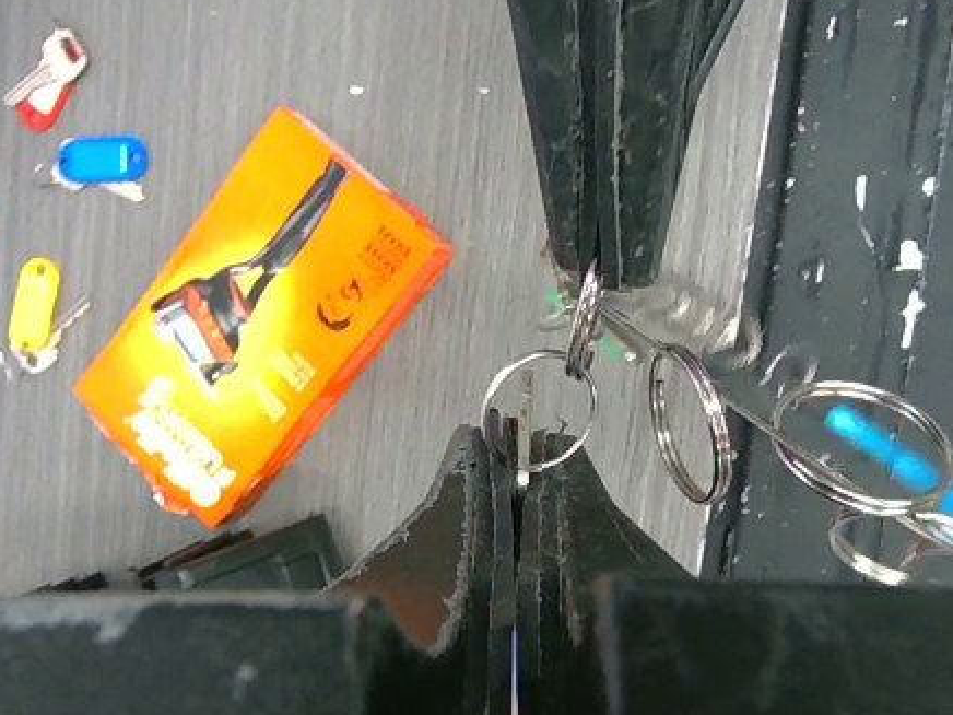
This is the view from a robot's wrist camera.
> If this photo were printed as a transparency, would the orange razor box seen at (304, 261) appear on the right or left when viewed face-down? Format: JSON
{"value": "right"}
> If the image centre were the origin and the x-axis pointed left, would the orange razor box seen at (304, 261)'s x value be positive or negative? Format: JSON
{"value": "positive"}
